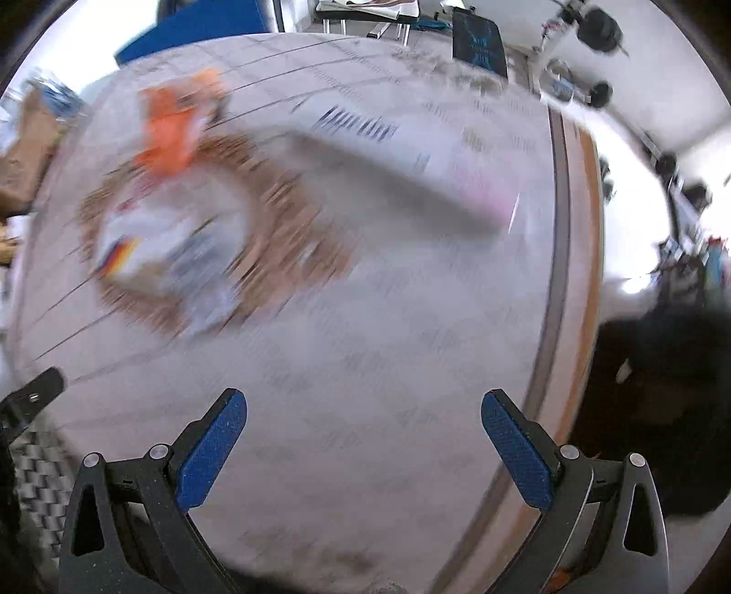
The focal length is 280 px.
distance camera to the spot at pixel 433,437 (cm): 21.0
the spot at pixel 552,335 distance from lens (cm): 21.7
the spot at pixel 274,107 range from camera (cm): 22.7
